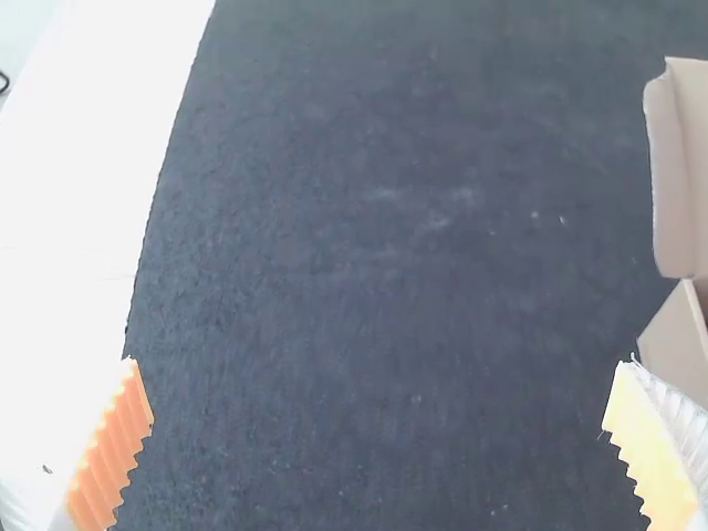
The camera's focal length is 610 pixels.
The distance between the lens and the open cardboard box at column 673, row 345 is 319 mm.
